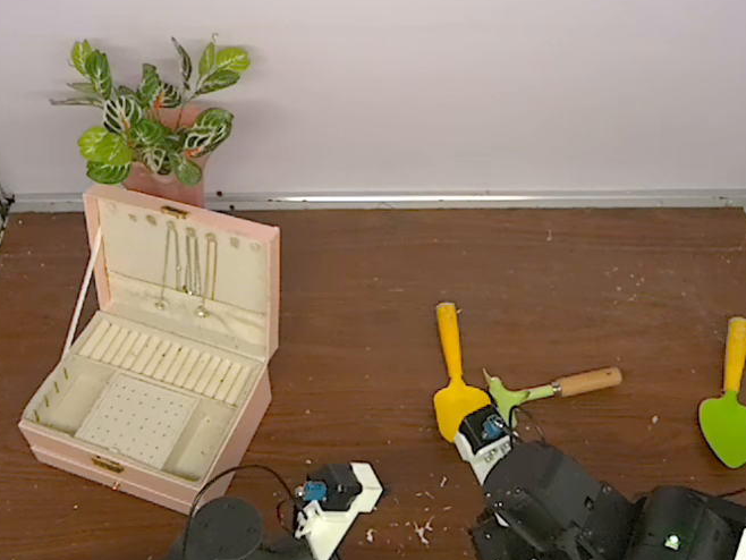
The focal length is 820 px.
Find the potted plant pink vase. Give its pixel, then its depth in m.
(153, 138), 0.906 m
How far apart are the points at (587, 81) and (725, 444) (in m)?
0.501
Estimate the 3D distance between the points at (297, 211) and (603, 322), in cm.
46.5
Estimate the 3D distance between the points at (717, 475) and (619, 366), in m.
0.165
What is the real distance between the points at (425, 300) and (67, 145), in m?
0.498
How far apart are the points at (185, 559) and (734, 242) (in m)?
0.939
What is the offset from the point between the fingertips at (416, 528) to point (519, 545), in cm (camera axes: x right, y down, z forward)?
7.3, -1.8, -10.3
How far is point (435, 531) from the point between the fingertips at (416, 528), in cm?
16.4
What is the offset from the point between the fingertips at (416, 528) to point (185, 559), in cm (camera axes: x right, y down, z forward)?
-18.8, -2.1, -14.3
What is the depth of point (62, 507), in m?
0.938
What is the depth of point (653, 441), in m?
0.985
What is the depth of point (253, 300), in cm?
93.5
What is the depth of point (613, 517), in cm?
57.1
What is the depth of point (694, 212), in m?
1.237
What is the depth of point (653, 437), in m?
0.988
